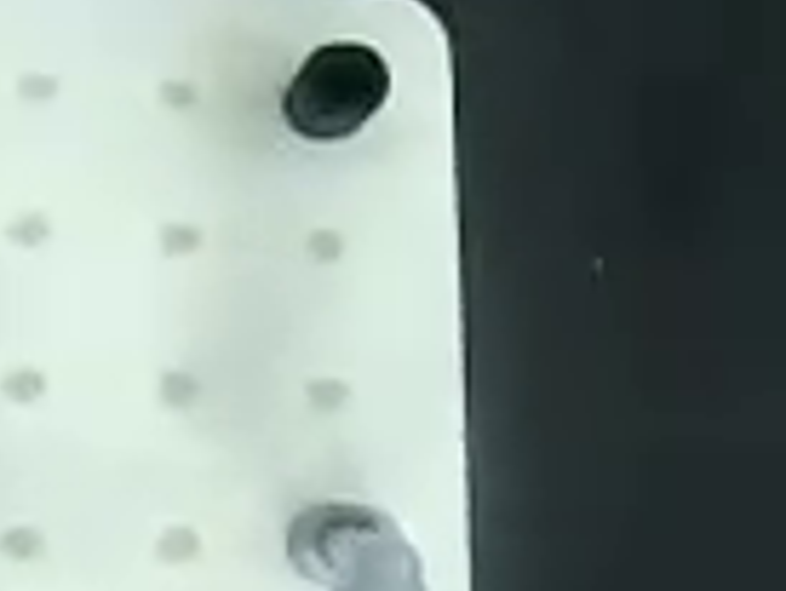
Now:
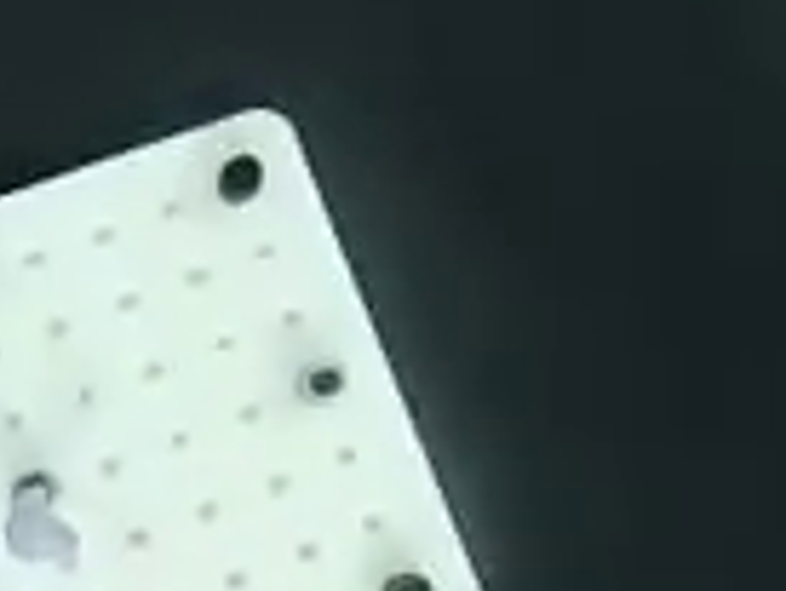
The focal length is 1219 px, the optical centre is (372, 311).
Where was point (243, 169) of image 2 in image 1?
[349, 74]
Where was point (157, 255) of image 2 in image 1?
[122, 166]
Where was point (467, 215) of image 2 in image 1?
[671, 320]
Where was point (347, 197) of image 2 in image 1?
[490, 206]
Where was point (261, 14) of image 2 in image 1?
out of view
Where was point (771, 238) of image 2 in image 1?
out of view
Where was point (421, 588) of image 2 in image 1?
out of view
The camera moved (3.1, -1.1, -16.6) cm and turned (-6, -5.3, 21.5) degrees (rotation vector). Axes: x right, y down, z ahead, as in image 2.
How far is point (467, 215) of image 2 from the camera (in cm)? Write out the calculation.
Match in image 1: (671, 320)
Lens distortion: small
Corrected for the turn = (671, 320) rotated by (6, 5.3, -21.5) degrees = (752, 57)
Shift in x = 752 - 467 = 285 px
Pixels from centre = 752 - 372 = 380 px
Depth = (focal length × move right - pixels from centre × move ahead) / shift = (1219 × 3.1 - 380 × (-16.6)) / 285 = (3778.9 - (-6308)) / 285 = 10086.9 / 285 = 35.4 cm
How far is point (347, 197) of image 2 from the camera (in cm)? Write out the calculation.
Match in image 1: (490, 206)
Lens distortion: small
Corrected for the turn = (490, 206) rotated by (6, 5.3, -21.5) degrees = (533, 18)
Shift in x = 533 - 347 = 186 px
Pixels from centre = 533 - 372 = 161 px
Depth = (focal length × move right - pixels from centre × move ahead) / shift = (1219 × 3.1 - 161 × (-16.6)) / 186 = (3778.9 - (-2672.6)) / 186 = 6451.5 / 186 = 34.7 cm
